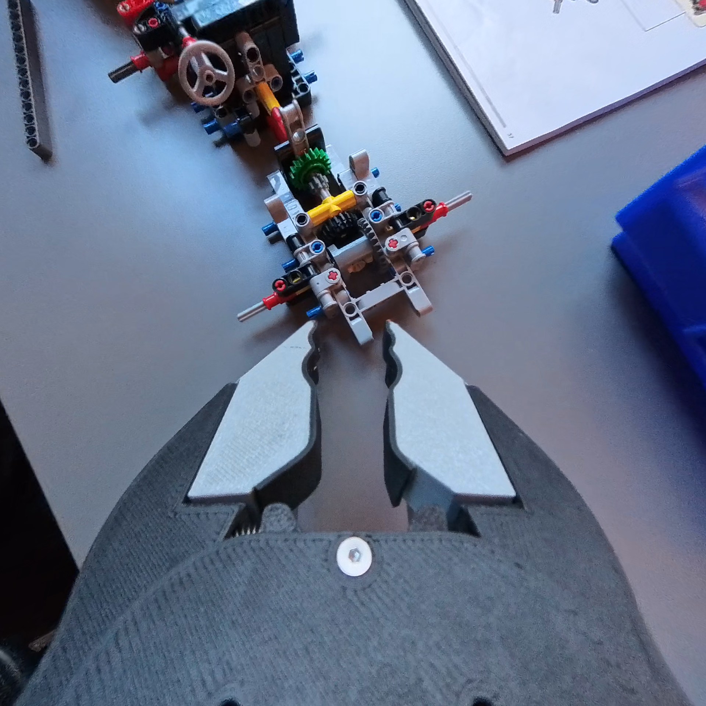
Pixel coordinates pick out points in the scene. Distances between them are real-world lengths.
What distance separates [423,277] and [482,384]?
6.6cm

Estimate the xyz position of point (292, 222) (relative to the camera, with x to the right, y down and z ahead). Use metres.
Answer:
(-0.030, -0.065, 0.147)

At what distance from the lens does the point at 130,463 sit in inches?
5.95

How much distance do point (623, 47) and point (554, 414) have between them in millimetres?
228

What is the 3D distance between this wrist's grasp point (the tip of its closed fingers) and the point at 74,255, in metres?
0.16

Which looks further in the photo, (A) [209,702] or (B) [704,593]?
(B) [704,593]

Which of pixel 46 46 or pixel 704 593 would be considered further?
pixel 46 46

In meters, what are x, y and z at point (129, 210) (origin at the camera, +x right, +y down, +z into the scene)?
(-0.129, -0.082, 0.170)

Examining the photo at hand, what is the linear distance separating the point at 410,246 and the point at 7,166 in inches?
9.46

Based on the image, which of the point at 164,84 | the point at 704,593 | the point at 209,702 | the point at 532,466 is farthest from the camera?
the point at 164,84

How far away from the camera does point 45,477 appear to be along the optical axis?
5.90 inches

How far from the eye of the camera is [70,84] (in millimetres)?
182

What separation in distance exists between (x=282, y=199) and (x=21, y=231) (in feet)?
0.51

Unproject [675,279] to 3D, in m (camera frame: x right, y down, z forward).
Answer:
(0.142, -0.032, 0.131)

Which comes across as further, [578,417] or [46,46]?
[46,46]

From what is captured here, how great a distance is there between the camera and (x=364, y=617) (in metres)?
0.04

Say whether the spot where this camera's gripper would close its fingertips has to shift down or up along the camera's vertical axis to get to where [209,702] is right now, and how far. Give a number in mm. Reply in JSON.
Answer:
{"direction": "down", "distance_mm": 57}

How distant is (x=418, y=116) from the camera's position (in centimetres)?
17.9

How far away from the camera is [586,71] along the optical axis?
0.18 metres

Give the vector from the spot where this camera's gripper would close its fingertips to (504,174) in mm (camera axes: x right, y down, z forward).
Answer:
(89, -90, 21)

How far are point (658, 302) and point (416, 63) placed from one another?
19.6 centimetres

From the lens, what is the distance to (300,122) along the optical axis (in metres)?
0.13

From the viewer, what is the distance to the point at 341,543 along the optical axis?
52mm

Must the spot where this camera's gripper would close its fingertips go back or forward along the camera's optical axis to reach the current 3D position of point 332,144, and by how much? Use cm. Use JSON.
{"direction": "forward", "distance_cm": 2.3}

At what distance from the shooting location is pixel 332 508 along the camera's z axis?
148mm

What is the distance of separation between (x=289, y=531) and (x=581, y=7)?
0.32 m

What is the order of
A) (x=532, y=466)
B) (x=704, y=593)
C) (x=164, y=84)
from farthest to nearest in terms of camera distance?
(x=164, y=84)
(x=704, y=593)
(x=532, y=466)
